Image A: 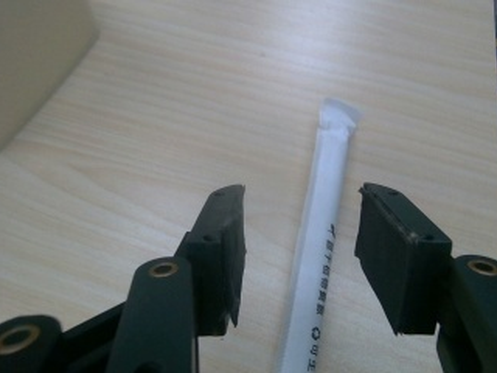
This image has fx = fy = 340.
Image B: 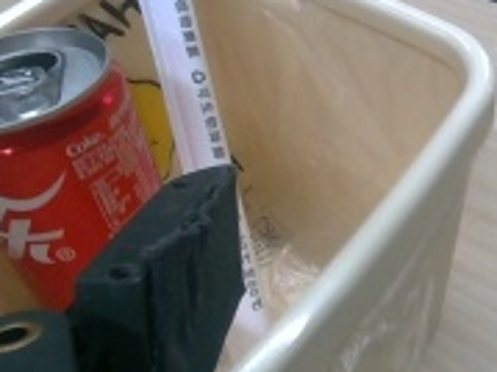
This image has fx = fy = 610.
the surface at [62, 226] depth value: 0.197 metres
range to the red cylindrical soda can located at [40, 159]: 0.182 metres
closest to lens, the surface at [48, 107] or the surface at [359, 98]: the surface at [48, 107]
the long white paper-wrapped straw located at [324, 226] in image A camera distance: 0.157 metres
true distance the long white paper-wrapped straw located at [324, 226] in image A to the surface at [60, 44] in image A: 0.185 metres
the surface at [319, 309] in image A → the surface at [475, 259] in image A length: 0.084 metres
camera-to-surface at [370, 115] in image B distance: 0.235 metres
